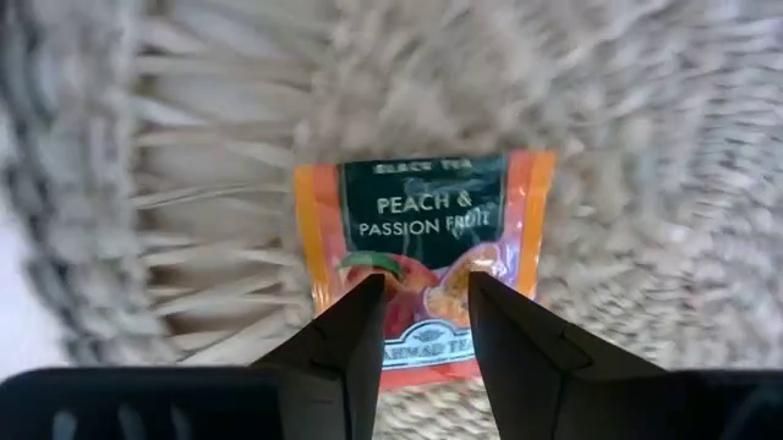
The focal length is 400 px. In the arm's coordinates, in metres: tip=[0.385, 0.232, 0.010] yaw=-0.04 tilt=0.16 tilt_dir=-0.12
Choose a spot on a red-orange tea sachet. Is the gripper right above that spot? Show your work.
Red-orange tea sachet: at (422, 208)
Going straight down, the gripper lands at: (430, 293)
Gap right in the picture ~ -0.003 m
Gap up in the picture ~ 0.025 m
Picture right, in the arm's axes = (cos(yaw), sin(yaw)) = (cos(-0.04), sin(-0.04)) = (0.999, -0.040)
Picture up, in the arm's axes = (-sin(yaw), cos(yaw)) = (0.040, 0.999)
Move = gap right * picture right + gap up * picture up = -0.003 * (0.999, -0.040) + 0.025 * (0.040, 0.999) = (-0.002, 0.025) m
New position = tip + move = (0.385, 0.232) + (-0.002, 0.025) = (0.383, 0.257) m
Distance to move = sqrt((-0.002)**2 + 0.025**2) = 0.025 m
Lined up (within 0.02 m)? 0.025 >= 0.02, so no
